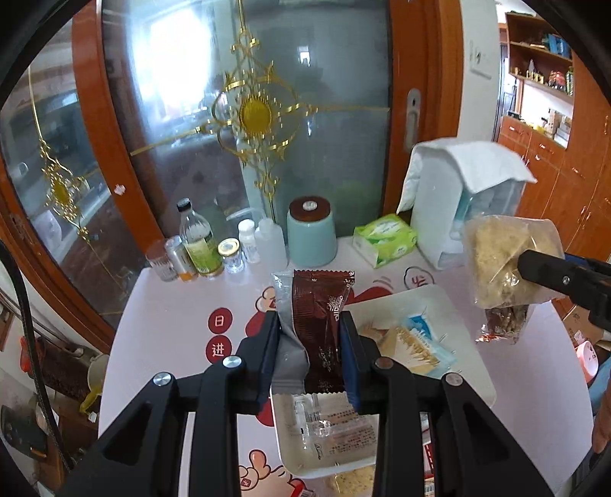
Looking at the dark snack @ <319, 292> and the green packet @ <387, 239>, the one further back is the green packet.
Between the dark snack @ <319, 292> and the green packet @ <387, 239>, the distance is 0.42 meters.
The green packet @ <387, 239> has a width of 0.10 meters.
